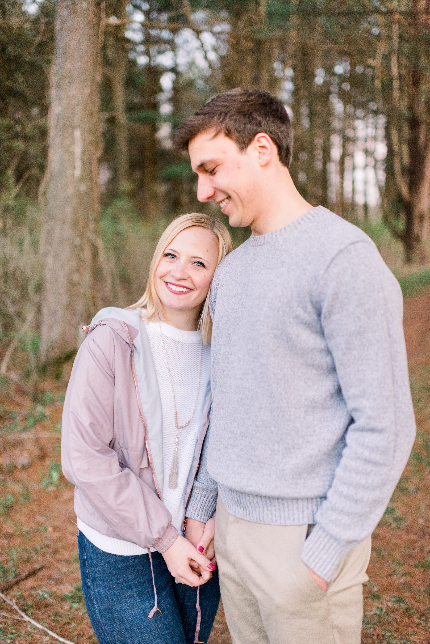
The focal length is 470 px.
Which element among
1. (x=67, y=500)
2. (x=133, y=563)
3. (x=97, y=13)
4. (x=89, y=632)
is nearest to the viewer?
(x=133, y=563)

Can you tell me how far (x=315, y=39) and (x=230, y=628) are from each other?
825cm

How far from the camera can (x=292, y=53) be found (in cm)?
839

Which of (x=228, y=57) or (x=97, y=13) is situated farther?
(x=228, y=57)

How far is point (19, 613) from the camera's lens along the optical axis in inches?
109

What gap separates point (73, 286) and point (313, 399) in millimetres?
4306

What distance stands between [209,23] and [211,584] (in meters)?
6.09

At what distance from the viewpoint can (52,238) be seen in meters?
5.19

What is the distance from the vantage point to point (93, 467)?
1618 millimetres

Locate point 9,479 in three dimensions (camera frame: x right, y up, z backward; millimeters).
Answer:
(-1829, -1400, -4195)

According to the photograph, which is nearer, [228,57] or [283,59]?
[228,57]

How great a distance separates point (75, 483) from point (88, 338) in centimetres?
51

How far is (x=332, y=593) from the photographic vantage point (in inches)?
56.0

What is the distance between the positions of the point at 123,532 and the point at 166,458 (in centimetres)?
32

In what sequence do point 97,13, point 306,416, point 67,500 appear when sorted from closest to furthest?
point 306,416
point 67,500
point 97,13

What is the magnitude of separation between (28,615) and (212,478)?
1.81 m

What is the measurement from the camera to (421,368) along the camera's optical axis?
680 centimetres

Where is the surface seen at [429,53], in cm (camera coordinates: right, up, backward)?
(332, 418, -732)

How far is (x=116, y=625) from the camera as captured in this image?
178 centimetres

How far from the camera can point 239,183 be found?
1.57 metres

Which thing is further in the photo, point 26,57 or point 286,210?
point 26,57

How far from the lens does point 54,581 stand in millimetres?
3088

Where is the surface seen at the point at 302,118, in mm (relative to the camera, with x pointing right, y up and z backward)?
(2407, 5611, -12992)
